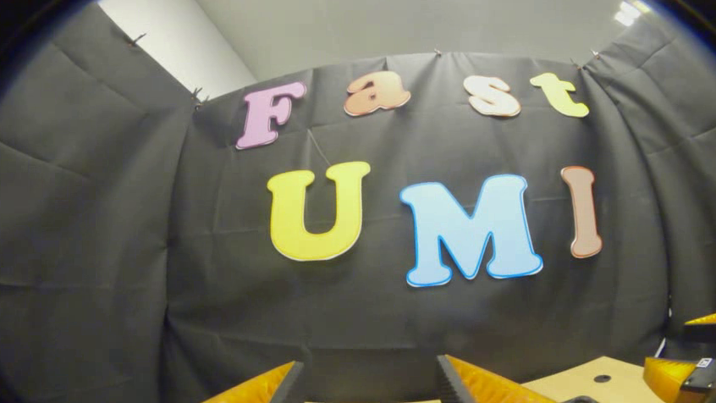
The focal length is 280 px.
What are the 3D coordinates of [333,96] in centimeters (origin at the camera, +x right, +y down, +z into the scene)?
(-11.4, -56.4, 119.2)

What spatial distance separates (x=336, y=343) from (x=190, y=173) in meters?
1.15

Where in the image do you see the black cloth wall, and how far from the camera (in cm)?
(417,300), 69.5 cm

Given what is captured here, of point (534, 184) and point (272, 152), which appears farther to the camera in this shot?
point (272, 152)

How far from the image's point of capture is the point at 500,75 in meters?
1.01

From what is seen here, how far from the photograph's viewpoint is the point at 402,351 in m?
0.64

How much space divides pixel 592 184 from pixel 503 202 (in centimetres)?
39.2

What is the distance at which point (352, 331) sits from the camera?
698 millimetres

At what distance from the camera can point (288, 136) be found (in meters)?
1.13

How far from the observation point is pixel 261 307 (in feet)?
2.62

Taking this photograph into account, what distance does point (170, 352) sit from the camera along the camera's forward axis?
2.606ft

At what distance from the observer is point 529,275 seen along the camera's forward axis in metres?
0.65

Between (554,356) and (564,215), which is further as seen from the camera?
(564,215)

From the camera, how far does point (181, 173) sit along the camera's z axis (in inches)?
47.90

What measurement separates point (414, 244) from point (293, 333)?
0.49 m

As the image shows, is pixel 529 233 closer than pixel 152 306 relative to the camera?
Yes

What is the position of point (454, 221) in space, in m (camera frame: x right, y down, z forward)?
(0.281, 0.061, 0.756)

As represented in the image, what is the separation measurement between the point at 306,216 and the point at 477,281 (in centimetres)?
60.3
